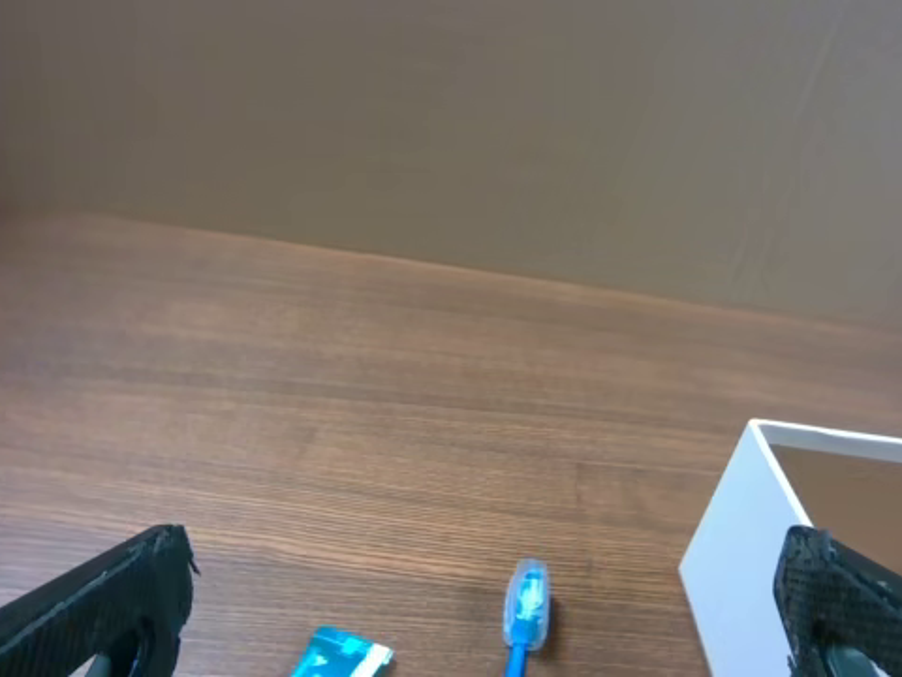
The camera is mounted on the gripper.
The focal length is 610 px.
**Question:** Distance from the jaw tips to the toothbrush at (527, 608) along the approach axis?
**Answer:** About 11.7 cm.

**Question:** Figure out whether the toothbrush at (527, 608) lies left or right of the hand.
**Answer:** Right.

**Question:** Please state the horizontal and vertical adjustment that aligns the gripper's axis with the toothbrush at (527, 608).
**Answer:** Right 1.8 cm / down 15.1 cm.

